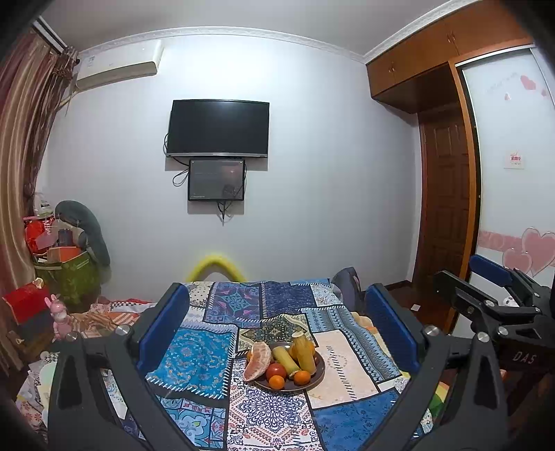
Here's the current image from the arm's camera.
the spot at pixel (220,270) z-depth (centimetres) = 153
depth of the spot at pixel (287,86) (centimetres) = 151
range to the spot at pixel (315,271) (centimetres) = 178
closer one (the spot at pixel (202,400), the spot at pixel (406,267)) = spot at pixel (202,400)
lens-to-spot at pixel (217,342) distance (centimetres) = 54
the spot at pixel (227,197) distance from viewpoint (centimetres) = 143
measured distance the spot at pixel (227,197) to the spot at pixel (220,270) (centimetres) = 54
